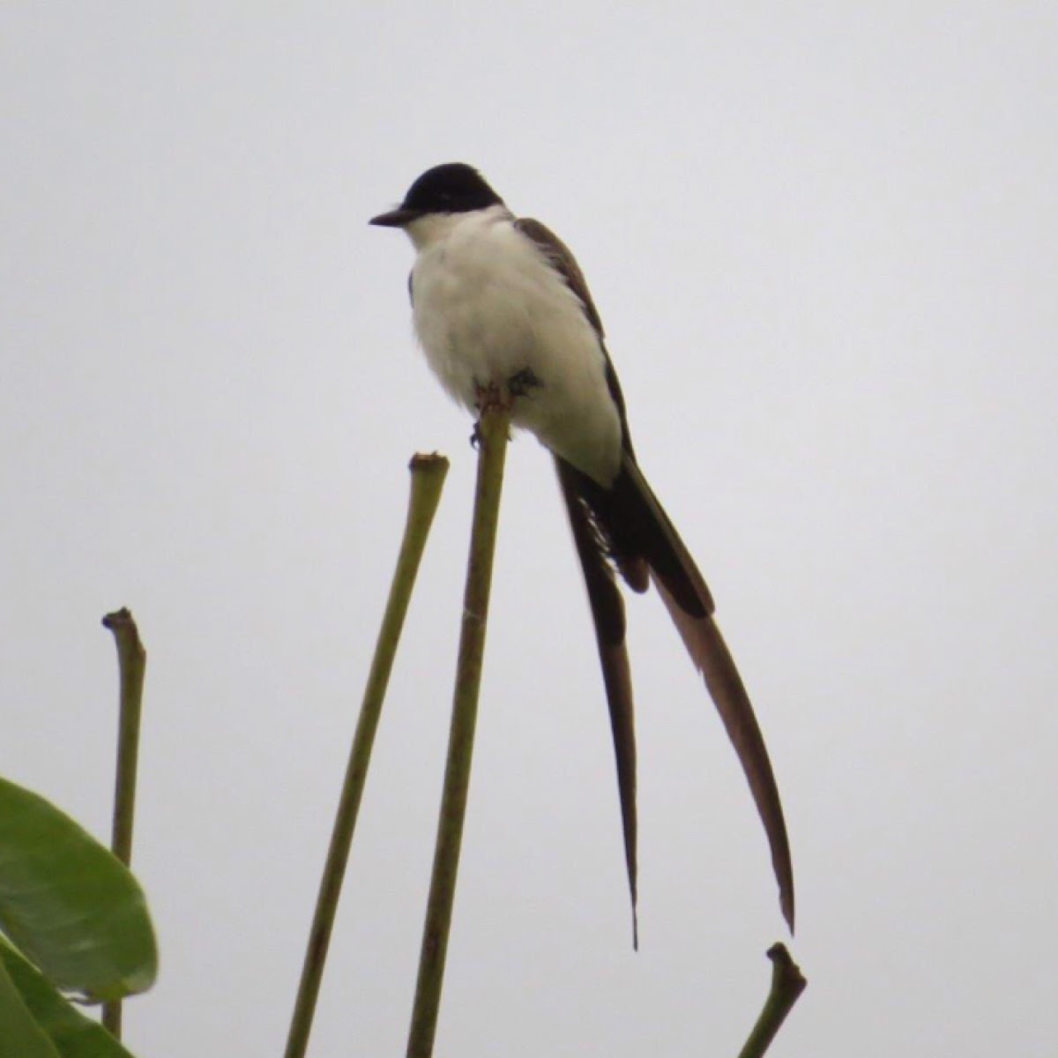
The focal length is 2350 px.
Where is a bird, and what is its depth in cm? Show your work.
Location: (587, 437)
Opposite edges: (439, 167), (788, 924)
Span in pixels = sqrt((788 - 439)^2 + (924 - 167)^2) = 834 px
Physical span: about 32.0 cm
Distance = focal length * physical span / span in pixels = 2350 * 32.0 / 834 = 90.2 cm
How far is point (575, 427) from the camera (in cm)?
91.5
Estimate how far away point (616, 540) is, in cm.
87.3
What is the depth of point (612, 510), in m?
0.90
